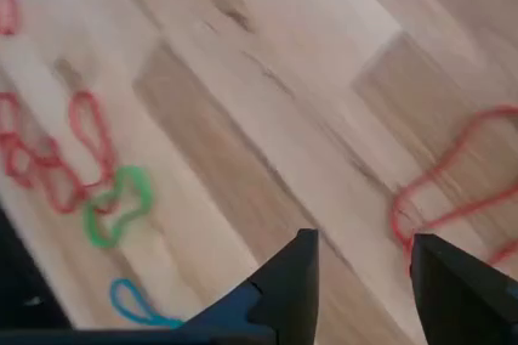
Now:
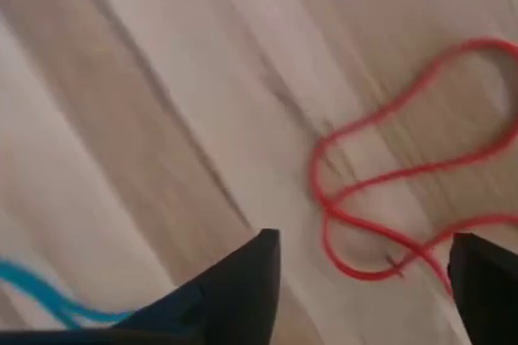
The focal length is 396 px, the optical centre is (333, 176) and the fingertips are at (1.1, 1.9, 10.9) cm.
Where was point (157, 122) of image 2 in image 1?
[276, 199]
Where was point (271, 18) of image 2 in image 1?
[349, 121]
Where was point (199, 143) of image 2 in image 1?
[307, 210]
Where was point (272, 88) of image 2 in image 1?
[357, 167]
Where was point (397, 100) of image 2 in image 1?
[444, 159]
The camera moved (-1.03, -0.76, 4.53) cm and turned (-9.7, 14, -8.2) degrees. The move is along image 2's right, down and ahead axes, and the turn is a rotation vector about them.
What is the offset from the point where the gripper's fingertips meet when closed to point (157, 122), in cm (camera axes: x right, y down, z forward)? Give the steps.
Match in image 1: (276, 199)
Lens distortion: small, but the shift is too small to rely on once the turn is undone
Depth ≈ 13.6 cm
Right of the camera = (x - centre x) · depth / focal length = (157 - 333) · 13.6 / 396 = -6.0 cm
Down from the camera = (y - centre y) · depth / focal length = (122 - 176) · 13.6 / 396 = -1.9 cm
From the fingertips = (right, down, depth) - fingertips = (-6.0, -1.9, 13.6) - (1.1, 1.9, 10.9) = (-7.1, -3.8, 2.7) cm
Between the fingers? no
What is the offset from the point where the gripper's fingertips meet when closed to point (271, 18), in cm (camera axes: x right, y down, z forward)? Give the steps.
Match in image 1: (349, 121)
Lens distortion: small
With the camera's turn undone = (349, 121) rotated by (9.7, -14, 8.2) degrees = (263, 44)
Shift in y = 44 - 18 = 26 px
Pixels from centre = 44 - 176 = -132 px
Depth = (focal length · move down - pixels from centre · move ahead) / shift = (396 · (-0.76) - (-132) · 4.53) / 26 = (-300.96 - (-597.96)) / 26 = 297 / 26 = 11.4 cm
Right of the camera = (x - centre x) · depth / focal length = (271 - 333) · 11.4 / 396 = -1.8 cm
Down from the camera = (y - centre y) · depth / focal length = (18 - 176) · 11.4 / 396 = -4.5 cm
From the fingertips = (right, down, depth) - fingertips = (-1.8, -4.5, 11.4) - (1.1, 1.9, 10.9) = (-2.9, -6.4, 0.5) cm
Between the fingers? no
